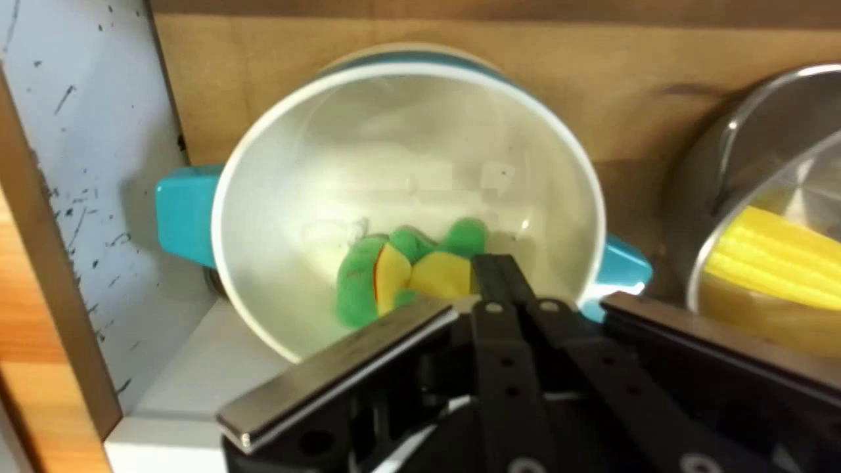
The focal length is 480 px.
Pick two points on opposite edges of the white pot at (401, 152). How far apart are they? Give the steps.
Actual span ≈ 15.0 cm
Opposite edges: (161, 238), (587, 156)
Span in the image = √((587 - 161)² + (238 - 156)²) = 434 px
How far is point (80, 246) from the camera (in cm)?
14.9
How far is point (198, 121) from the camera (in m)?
0.196
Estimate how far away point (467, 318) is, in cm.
12.2
